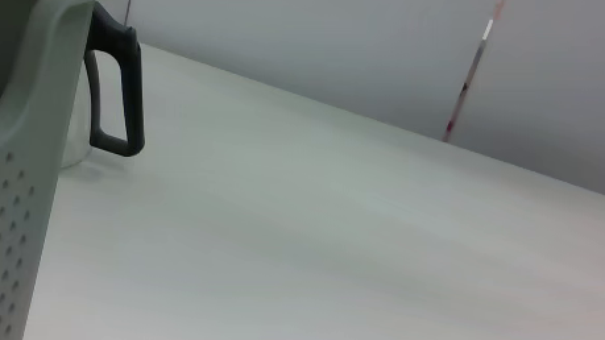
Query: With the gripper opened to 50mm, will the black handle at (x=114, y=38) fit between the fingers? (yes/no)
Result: Yes.
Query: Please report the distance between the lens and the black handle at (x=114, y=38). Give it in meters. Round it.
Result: 0.54m.
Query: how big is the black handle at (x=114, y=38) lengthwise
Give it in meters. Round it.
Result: 0.10m.
